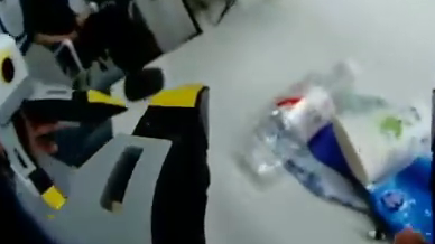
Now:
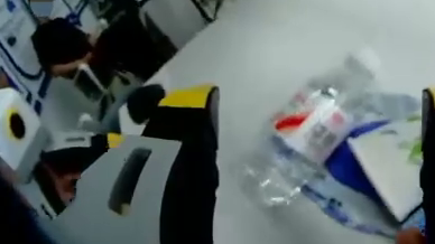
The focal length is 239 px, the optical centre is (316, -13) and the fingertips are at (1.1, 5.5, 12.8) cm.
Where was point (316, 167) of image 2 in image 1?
[300, 147]
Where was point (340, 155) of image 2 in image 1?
[323, 139]
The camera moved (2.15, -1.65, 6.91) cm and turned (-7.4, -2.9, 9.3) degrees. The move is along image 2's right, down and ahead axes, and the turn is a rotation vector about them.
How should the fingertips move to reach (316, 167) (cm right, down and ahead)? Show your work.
Same point in image 1: (300, 147)
Lens distortion: too large to triangulate
Estimated depth ~ 17.2 cm
Right of the camera ~ 0.0 cm
Down from the camera ~ 16.4 cm
Offset = (right, down, depth) - fingertips = (0.0, 16.4, 17.2) - (1.1, 5.5, 12.8) = (-1.1, 10.9, 4.4) cm
Between the fingers? no
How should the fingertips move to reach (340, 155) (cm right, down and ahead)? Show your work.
Same point in image 1: (323, 139)
Lens distortion: too large to triangulate
Estimated depth ~ 17.1 cm
Right of the camera ~ 2.1 cm
Down from the camera ~ 14.8 cm
Offset = (right, down, depth) - fingertips = (2.1, 14.8, 17.1) - (1.1, 5.5, 12.8) = (1.0, 9.3, 4.3) cm
Between the fingers? no
